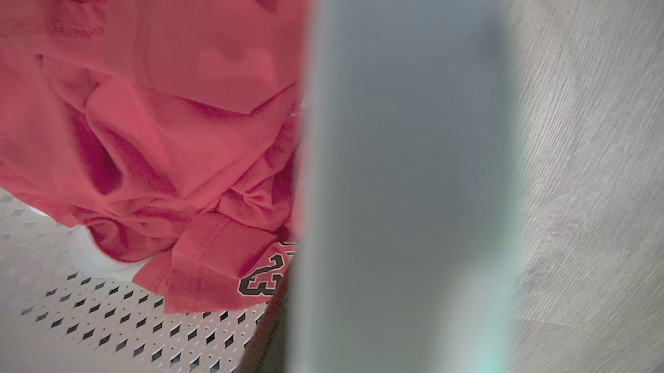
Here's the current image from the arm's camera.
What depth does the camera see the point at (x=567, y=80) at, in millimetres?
219 mm
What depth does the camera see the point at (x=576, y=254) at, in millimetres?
293 mm
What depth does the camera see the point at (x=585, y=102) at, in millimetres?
225 mm
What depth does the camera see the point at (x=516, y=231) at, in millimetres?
292 mm
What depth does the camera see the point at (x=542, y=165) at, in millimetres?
256 mm
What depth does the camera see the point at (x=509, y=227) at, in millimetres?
290 mm
